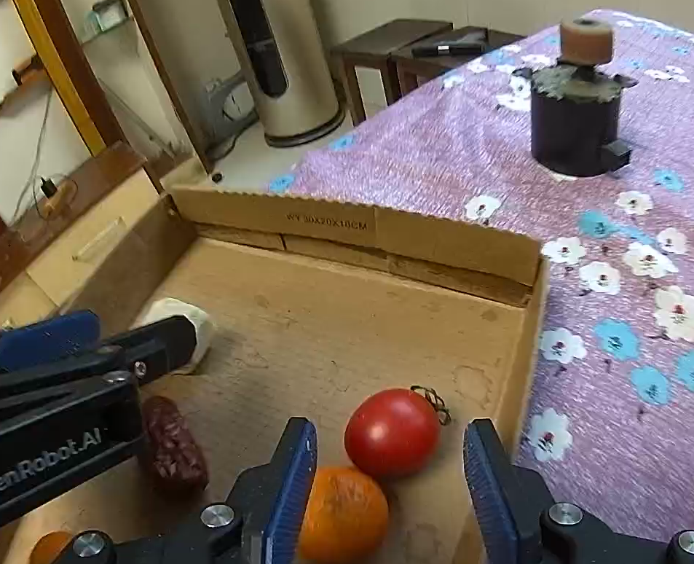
**What depth does the camera see the orange at (343, 514) at in inches? Answer in a sentence.**
The camera is 4.8 inches from the orange at (343, 514).

**Tell me how far it is between point (596, 488) and point (34, 97). Report lengths in inches. Answer in a sentence.**
The distance is about 80.1 inches.

**Locate the tomato and estimate the distance from the camera (inches).**
(392, 433), 5.4 inches

